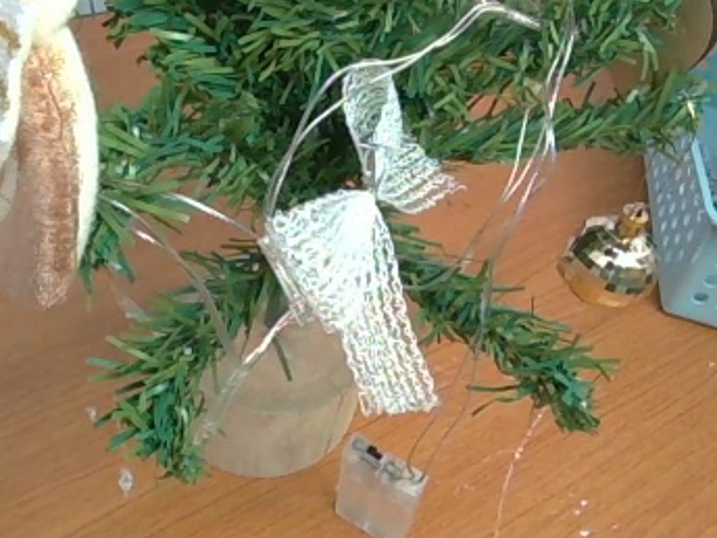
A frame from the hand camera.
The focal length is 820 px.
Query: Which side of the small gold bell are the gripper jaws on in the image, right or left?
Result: left
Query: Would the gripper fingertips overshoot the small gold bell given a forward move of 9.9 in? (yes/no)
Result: yes
